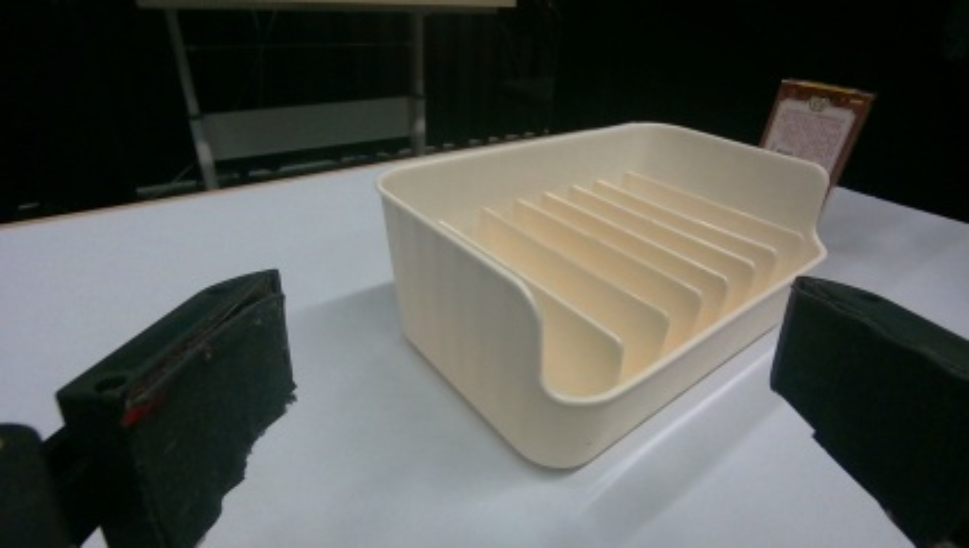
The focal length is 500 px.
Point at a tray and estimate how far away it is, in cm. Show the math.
Location: (604, 250)
Opposite edges: (402, 328), (823, 257)
Apparent size = √((823 − 402)² + (328 − 257)²) = 427 px
Physical size ≈ 23.4 cm
Distance from the camera = focal length × physical size ÷ apparent size = 500 × 23.4 ÷ 427 = 27.4 cm
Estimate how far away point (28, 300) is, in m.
0.295
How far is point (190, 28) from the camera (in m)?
1.519
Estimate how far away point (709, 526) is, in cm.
19.1
